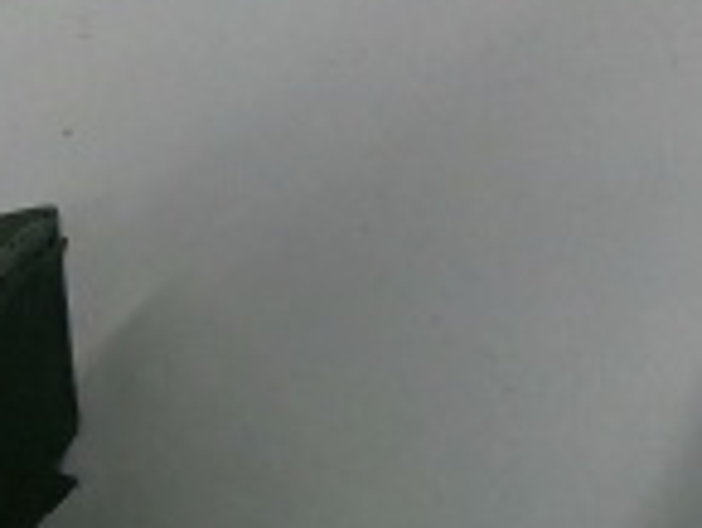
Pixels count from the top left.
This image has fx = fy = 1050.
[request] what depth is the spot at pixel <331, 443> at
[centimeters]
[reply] Roughly 10.7 centimeters
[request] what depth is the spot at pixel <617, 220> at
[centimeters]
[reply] Roughly 11.6 centimeters
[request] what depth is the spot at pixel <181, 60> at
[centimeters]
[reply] Roughly 12.6 centimeters
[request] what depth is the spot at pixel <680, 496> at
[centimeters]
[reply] Roughly 10.4 centimeters
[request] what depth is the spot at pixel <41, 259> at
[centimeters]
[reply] Roughly 8.5 centimeters
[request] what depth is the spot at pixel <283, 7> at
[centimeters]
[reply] Roughly 12.9 centimeters
